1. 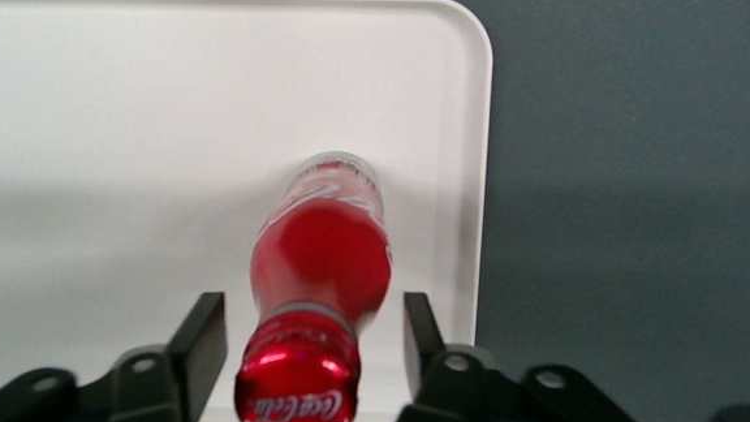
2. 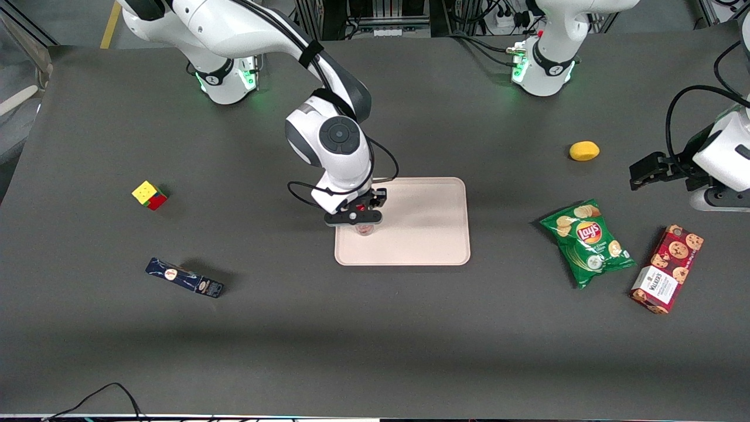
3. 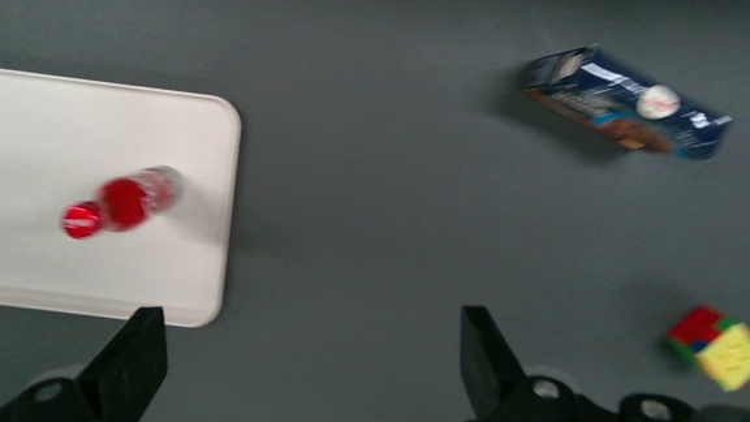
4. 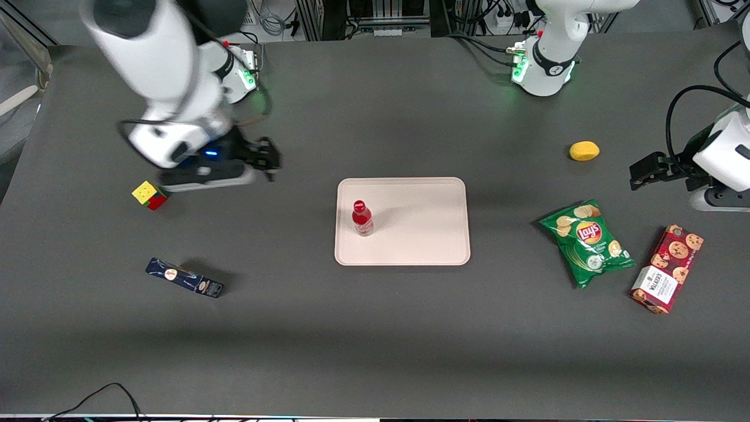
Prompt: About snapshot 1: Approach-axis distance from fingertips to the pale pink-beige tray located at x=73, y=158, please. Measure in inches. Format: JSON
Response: {"answer_in": 5.5}

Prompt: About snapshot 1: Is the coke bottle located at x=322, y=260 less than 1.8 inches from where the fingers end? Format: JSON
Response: {"answer": true}

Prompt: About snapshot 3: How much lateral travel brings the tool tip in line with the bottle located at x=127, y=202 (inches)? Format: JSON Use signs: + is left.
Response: {"left_in": 7.0}

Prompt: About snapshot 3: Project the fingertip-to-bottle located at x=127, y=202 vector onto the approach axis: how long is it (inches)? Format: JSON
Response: {"answer_in": 11.0}

